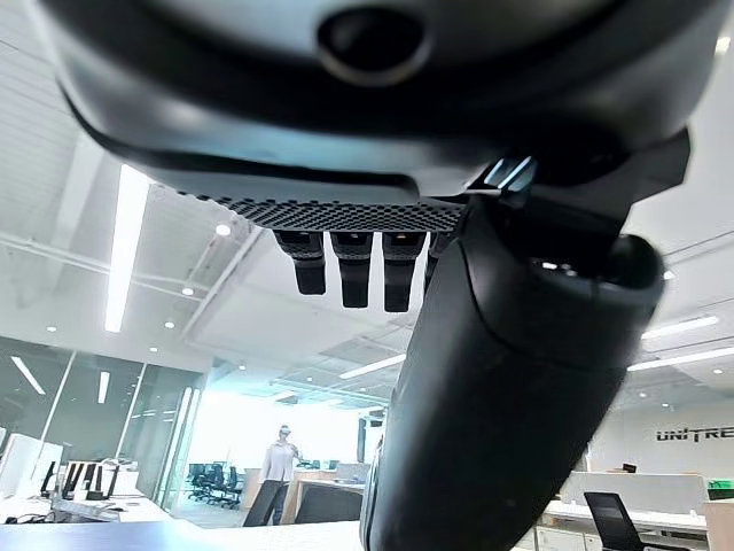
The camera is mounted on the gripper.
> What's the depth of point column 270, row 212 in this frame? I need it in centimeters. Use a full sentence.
Point column 270, row 212 sits 8.8 cm from the camera.
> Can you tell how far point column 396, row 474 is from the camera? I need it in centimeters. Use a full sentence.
From the lens, point column 396, row 474 is about 7.9 cm away.
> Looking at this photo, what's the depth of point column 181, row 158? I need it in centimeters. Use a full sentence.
In this image, the depth of point column 181, row 158 is roughly 6.0 cm.
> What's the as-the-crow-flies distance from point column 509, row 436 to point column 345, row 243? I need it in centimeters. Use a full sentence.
Going straight from point column 509, row 436 to point column 345, row 243 covers 9.5 cm.
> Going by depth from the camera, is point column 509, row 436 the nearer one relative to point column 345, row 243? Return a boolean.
True
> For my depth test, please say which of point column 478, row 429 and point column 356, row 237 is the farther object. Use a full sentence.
Of point column 478, row 429 and point column 356, row 237, the one sitting further away is point column 356, row 237.
